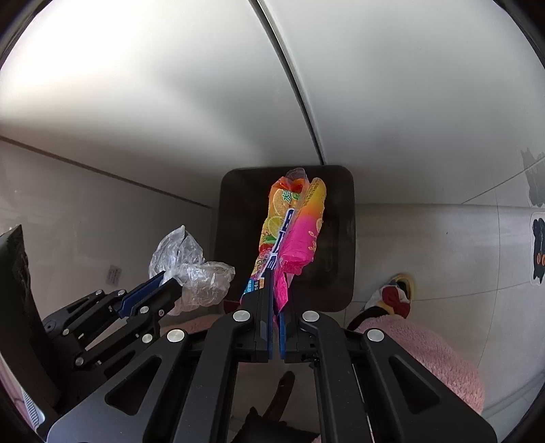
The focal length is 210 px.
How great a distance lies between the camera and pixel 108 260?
31.1 cm

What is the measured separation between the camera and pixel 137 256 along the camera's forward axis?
385mm

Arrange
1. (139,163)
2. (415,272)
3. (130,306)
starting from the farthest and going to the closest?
(415,272) > (139,163) > (130,306)

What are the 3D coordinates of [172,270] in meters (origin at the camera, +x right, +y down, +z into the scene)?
(-0.079, 0.037, 0.152)

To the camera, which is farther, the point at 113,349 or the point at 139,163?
the point at 139,163

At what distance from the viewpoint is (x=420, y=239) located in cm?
48.7

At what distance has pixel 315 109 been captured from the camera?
0.161 metres

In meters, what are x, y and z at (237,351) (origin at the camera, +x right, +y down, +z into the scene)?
(-0.012, 0.046, 0.065)

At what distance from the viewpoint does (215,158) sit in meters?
0.277

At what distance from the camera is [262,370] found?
1.956ft

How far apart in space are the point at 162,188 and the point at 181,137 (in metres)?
0.258

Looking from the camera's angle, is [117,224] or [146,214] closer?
[117,224]

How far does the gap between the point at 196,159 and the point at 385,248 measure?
1.691 feet

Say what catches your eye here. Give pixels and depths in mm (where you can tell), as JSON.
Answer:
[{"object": "open dark bin", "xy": [340, 238]}, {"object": "pink fluffy rug", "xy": [425, 354]}, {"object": "colourful slipper", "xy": [395, 292], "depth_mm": 459}, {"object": "tiled floor", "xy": [442, 245], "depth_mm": 459}]

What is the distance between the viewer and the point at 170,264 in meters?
0.158

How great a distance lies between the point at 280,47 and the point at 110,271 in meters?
0.438

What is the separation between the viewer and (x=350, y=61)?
0.100 meters

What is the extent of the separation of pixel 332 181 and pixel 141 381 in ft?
0.978
